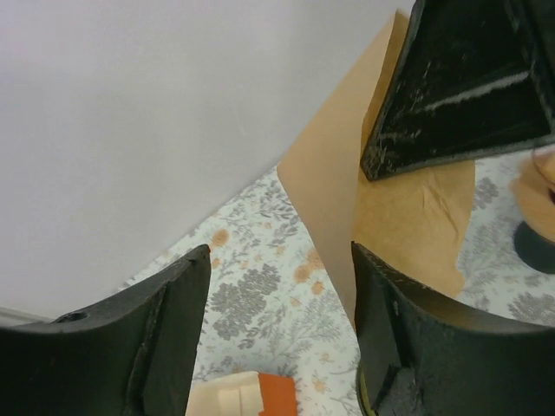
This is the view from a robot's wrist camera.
[request] Is the separation between point column 107, row 284 and the camera under 110 cm?
[reply] Yes
[request] Please report how much more distance separates the camera from point column 78, row 270 than from point column 490, row 165. Answer in cm.
[reply] About 11 cm
[request] which of point column 478, row 114 and point column 236, row 224 does the camera see from farther away
[reply] Point column 236, row 224
[request] Guess how far point column 166, row 90 is from the lens. Answer in cm.
[reply] About 53 cm
